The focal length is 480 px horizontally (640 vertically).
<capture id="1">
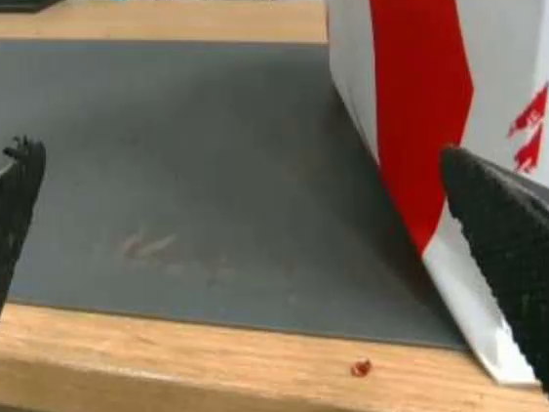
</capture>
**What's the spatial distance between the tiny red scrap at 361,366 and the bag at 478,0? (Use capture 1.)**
about 12 cm

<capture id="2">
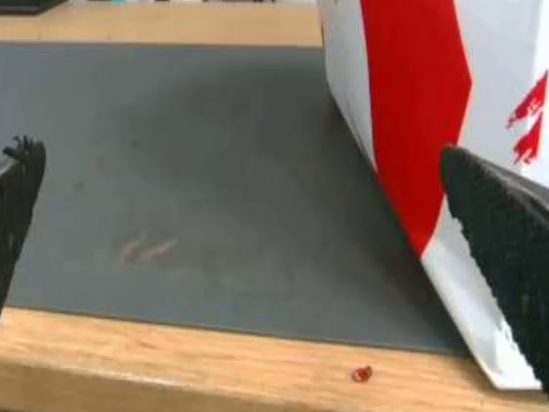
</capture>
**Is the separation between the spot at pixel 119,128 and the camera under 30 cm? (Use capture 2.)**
no

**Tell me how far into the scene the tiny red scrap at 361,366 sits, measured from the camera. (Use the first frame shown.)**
about 22 cm

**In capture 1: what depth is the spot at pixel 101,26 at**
about 62 cm

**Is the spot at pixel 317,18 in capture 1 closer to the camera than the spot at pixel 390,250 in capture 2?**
no

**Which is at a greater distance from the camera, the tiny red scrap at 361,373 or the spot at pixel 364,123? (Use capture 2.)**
the spot at pixel 364,123

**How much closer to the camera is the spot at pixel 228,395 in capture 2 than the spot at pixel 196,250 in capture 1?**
5 cm

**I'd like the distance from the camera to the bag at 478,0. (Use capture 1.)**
about 19 cm

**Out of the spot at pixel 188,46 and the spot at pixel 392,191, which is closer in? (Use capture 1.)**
the spot at pixel 392,191

